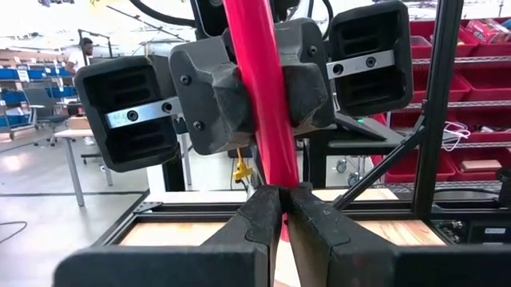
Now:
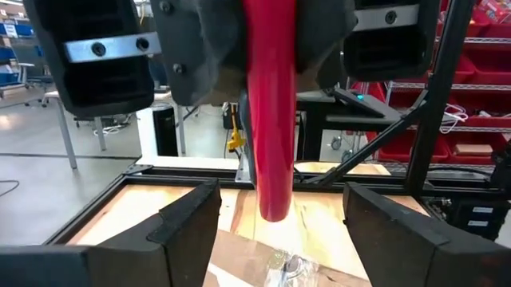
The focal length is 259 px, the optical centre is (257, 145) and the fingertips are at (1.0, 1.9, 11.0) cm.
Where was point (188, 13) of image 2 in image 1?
[204, 82]
